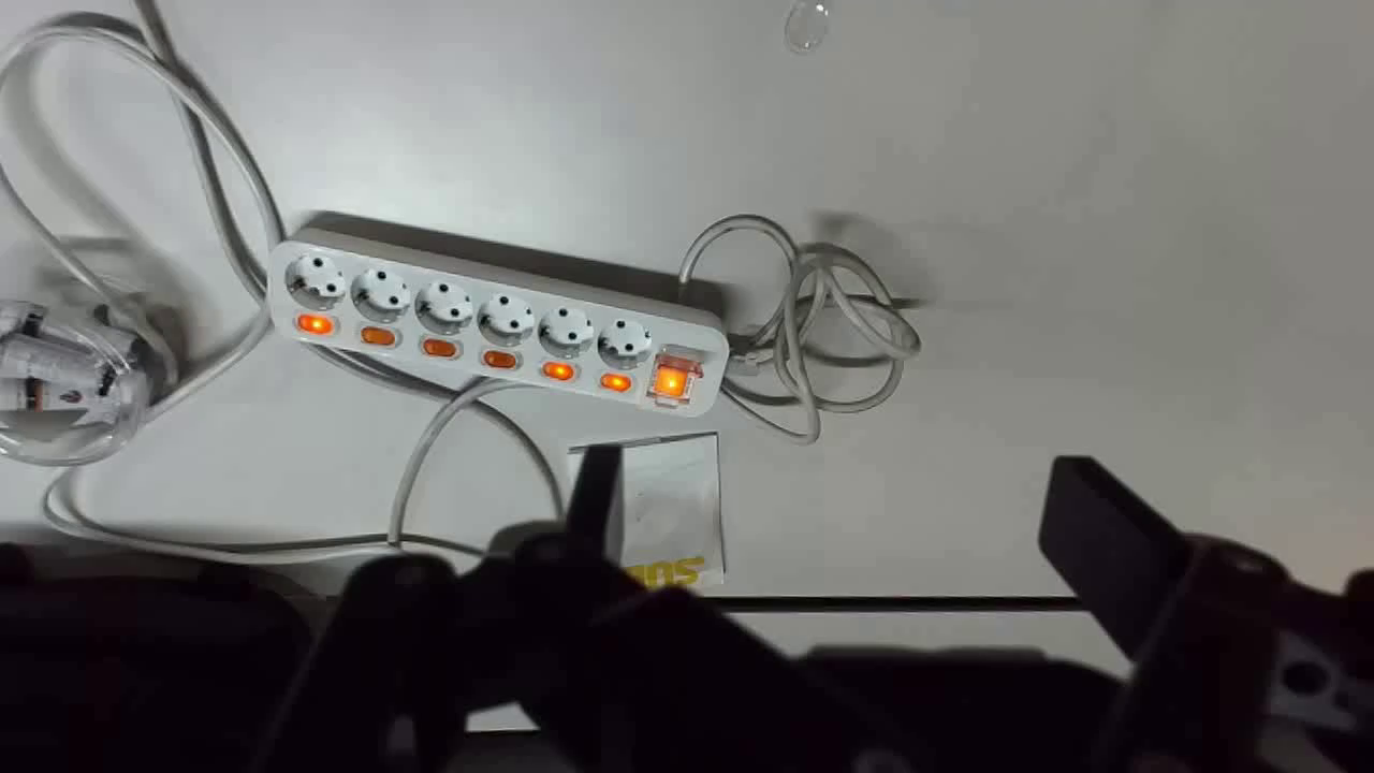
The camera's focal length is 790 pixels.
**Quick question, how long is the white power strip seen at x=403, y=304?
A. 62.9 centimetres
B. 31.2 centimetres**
B.

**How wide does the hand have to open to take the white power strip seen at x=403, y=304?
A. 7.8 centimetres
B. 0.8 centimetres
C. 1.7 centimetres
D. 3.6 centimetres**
A.

